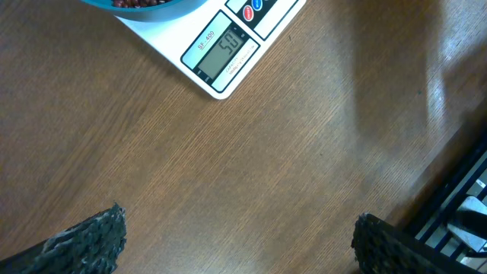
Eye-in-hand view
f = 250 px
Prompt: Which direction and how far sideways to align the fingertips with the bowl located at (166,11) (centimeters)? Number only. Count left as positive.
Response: +6

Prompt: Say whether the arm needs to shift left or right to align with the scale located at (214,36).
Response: left

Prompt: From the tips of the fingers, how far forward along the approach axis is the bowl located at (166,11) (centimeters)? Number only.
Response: 15

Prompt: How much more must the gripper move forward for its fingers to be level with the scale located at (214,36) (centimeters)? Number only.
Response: 20

